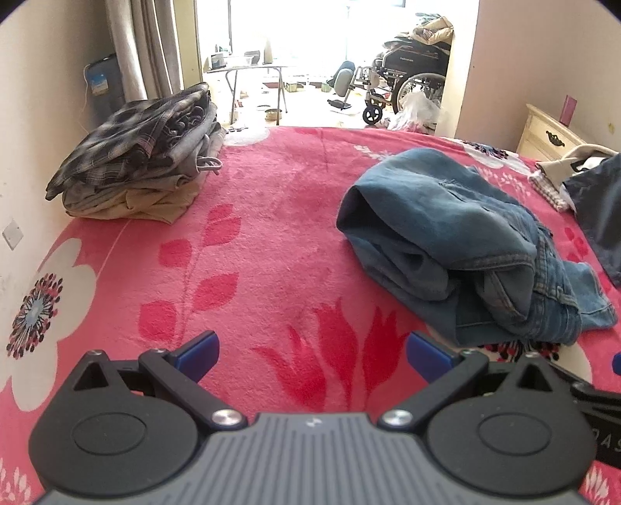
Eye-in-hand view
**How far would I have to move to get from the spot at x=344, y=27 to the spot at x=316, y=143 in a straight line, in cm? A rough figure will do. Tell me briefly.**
My estimate is 259 cm.

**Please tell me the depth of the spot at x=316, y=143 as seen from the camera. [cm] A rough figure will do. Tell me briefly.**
It's roughly 47 cm from the lens.

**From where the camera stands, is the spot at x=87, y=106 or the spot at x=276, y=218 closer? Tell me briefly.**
That would be the spot at x=276, y=218.

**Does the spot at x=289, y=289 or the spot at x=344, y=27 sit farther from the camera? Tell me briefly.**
The spot at x=344, y=27 is further away.

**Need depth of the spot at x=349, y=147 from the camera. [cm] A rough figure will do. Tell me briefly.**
Its depth is about 47 cm.

